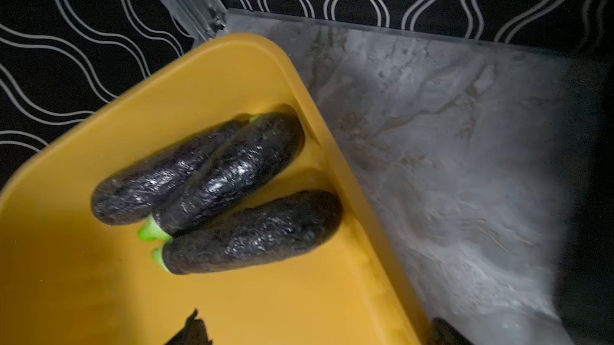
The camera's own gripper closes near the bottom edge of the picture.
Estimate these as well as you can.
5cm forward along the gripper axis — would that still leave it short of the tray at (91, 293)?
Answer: Yes
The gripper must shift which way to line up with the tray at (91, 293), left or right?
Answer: Left
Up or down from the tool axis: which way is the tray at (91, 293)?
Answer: Down
